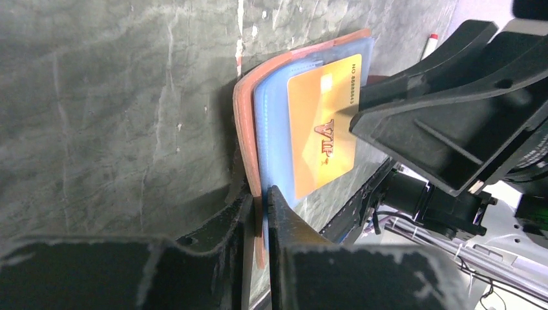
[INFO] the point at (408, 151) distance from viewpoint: 6.5 in
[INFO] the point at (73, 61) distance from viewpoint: 2.8 in
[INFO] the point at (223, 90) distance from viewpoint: 4.6 in
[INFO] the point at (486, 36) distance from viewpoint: 7.2 in
